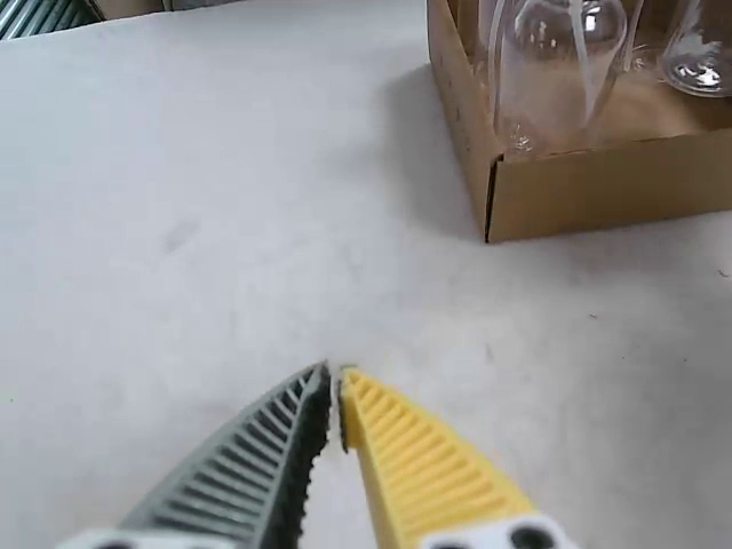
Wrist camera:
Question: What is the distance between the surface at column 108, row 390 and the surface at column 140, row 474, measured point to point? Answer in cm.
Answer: 4.2

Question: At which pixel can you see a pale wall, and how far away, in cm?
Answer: No pale wall in this image.

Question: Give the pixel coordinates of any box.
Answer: column 595, row 183

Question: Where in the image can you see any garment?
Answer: Can't see any garment.

